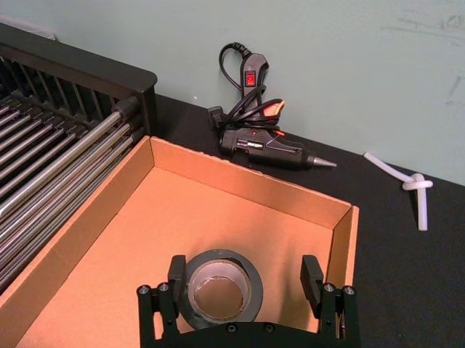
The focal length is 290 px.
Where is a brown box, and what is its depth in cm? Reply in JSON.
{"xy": [173, 199], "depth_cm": 27.4}
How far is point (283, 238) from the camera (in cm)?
25.7
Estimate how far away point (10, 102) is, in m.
0.330
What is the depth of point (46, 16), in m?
0.373
